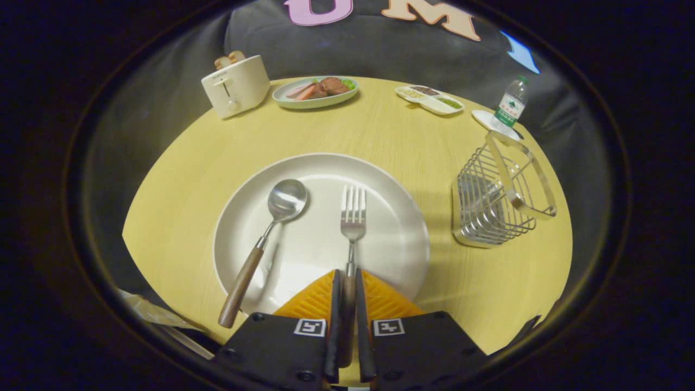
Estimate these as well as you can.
(1) Would you say the point at (319, 313) is behind the point at (277, 233), depth-wise, from the camera's view?
Solution: no
(2) How far is the point at (339, 152) from where the picture was taken? A rough figure will do.
Solution: Looks like 257 mm.
(3) Give an estimate of the distance between the point at (336, 160) and the point at (405, 285). A rough figure will do.
Solution: Just about 169 mm.
(4) Give the depth of the point at (415, 294) relative to the camera. A rough figure will do.
Solution: Somewhere near 123 mm.
(5) Tell me the distance between the camera and the point at (336, 160). A rough figure will do.
Solution: The point at (336, 160) sits about 202 mm away.
(6) Quick one: depth of the point at (309, 273)? A rough figure will do.
Solution: It's 157 mm away.
